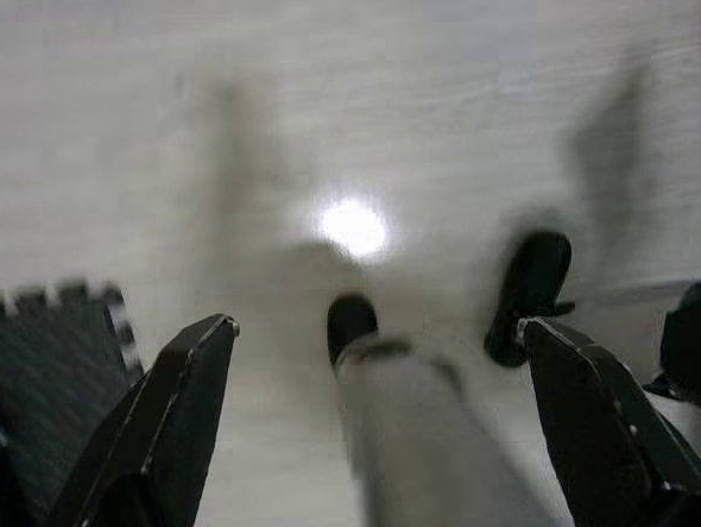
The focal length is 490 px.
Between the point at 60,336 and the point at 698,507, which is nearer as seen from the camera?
the point at 698,507

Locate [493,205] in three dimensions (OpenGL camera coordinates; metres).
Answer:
(0.182, 0.074, -0.624)

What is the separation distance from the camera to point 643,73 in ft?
1.999

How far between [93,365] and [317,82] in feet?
1.481

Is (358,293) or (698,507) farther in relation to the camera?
(358,293)

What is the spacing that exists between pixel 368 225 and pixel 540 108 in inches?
10.09

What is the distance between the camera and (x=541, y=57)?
593 millimetres

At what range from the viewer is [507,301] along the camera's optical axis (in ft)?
1.971

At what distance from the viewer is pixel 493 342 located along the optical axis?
61.2cm

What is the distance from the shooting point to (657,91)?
0.616 m

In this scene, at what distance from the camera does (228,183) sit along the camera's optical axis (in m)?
0.600

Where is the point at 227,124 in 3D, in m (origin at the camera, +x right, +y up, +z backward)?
(-0.148, 0.167, -0.588)

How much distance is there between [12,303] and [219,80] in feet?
1.232

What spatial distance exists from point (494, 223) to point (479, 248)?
0.037 m

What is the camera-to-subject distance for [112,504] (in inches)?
2.52

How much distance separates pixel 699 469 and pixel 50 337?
2.266 ft

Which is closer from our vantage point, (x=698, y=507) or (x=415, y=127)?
(x=698, y=507)

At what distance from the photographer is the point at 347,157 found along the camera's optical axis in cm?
59.9

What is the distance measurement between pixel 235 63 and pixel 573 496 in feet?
1.928

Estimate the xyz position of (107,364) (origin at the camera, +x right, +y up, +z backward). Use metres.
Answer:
(-0.311, -0.129, -0.621)

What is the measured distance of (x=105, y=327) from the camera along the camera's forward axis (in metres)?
0.615
